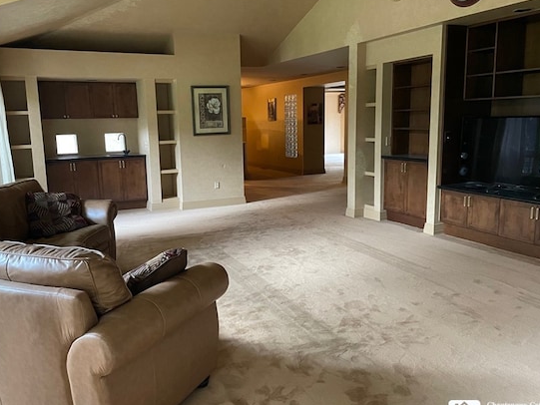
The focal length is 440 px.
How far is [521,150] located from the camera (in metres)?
4.79

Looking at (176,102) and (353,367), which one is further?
(176,102)

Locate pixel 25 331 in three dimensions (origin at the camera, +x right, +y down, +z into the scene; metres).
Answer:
(-1.01, 0.53, 1.79)

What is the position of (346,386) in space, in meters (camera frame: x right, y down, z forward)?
(0.42, 1.00, 2.43)

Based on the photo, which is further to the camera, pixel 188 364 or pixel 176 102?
pixel 176 102

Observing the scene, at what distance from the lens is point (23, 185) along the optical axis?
13.1ft

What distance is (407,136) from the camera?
625 centimetres

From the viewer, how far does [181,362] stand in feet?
7.01

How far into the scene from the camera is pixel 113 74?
21.6 ft

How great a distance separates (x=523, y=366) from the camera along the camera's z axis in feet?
8.58

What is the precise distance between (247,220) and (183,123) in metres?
2.01

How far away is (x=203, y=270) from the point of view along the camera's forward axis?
232cm

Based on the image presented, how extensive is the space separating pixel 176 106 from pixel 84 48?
1713 millimetres

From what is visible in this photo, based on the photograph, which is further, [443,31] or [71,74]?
[71,74]

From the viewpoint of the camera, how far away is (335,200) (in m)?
7.78

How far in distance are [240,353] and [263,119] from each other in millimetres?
10839

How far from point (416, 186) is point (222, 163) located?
3.23 metres

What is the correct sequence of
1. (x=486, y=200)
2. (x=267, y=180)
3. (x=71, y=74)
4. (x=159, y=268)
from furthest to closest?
(x=267, y=180) → (x=71, y=74) → (x=486, y=200) → (x=159, y=268)

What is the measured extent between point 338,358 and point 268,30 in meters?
5.89

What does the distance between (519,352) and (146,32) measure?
6248mm

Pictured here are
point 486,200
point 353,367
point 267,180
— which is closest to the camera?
point 353,367

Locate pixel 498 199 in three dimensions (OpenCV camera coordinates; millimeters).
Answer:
(2389, -39, 4682)

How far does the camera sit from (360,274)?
408 cm
